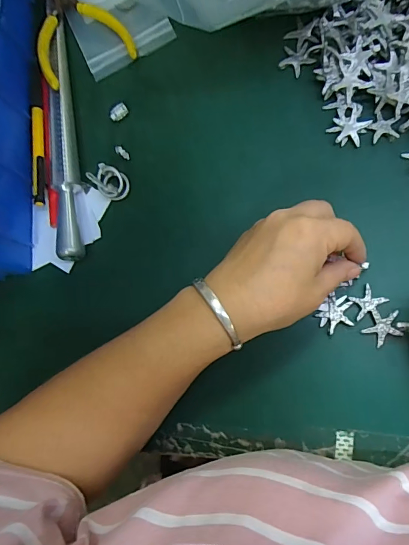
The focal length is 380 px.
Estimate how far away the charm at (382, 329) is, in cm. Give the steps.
Edge pixels: (361, 333), (403, 333)
Physical span ~ 3.2 cm
Span in the image = 403 - 361 = 42 px
Depth = focal length * physical span / span in the image = 380 * 3.2 / 42 = 29.0 cm
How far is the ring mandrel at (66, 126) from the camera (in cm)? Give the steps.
Edge pixels: (57, 27), (70, 260)
Physical span ~ 19.8 cm
Span in the image = sqrt((70 - 57)**2 + (260 - 27)**2) = 233 px
Depth = focal length * physical span / span in the image = 380 * 19.8 / 233 = 32.3 cm
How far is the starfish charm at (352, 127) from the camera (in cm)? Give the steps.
Edge pixels: (361, 105), (340, 145)
Physical span ~ 3.6 cm
Span in the image = sqrt((361 - 340)**2 + (145 - 105)**2) = 45 px
Depth = focal length * physical span / span in the image = 380 * 3.6 / 45 = 30.4 cm
